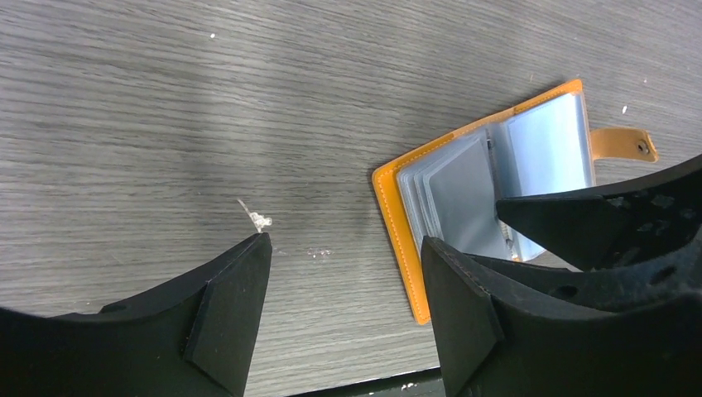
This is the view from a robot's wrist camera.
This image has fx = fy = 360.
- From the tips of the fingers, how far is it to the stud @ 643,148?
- 8.0 in, roughly.
